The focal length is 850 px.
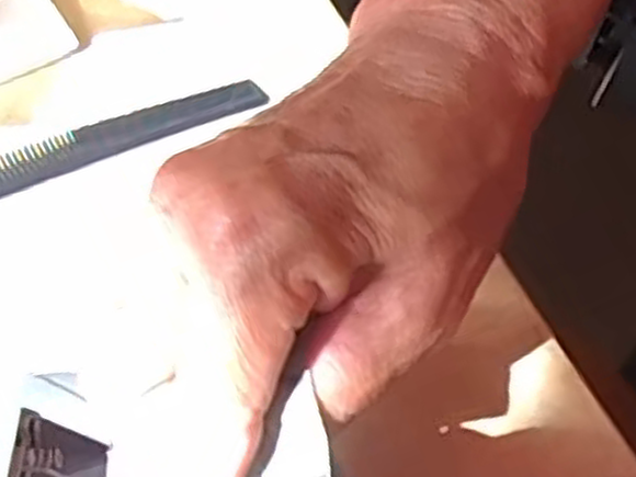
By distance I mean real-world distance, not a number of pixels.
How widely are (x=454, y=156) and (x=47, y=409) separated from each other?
123 millimetres

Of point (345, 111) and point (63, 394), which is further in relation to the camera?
point (63, 394)

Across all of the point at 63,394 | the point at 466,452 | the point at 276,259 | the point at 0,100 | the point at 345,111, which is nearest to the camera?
the point at 276,259

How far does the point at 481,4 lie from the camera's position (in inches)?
8.25

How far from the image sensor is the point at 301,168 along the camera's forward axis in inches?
6.95

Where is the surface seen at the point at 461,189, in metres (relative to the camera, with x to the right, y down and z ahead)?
(0.031, -0.011, 0.187)

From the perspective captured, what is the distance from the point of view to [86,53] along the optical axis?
39.6 centimetres

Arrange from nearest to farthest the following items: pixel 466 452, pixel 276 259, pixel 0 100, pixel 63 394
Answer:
pixel 276 259
pixel 63 394
pixel 466 452
pixel 0 100

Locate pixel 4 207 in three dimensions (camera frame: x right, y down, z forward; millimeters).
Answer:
(-125, -12, 330)

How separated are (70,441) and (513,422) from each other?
0.465ft

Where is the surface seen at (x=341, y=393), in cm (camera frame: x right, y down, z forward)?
(0.5, 3.5, 19.3)

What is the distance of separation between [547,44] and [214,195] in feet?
0.307

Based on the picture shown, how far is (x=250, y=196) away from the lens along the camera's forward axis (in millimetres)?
171

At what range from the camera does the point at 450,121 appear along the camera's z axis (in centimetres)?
19.0

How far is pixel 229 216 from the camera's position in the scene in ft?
0.556

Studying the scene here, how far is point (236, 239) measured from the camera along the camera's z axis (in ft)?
0.554

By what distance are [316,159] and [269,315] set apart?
3.4 centimetres

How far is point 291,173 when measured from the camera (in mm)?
175

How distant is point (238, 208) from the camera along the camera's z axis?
0.557 feet

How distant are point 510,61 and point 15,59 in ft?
0.858

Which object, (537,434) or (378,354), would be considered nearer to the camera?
(378,354)

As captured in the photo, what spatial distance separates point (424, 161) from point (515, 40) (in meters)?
0.045

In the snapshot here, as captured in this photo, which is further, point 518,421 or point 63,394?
point 518,421
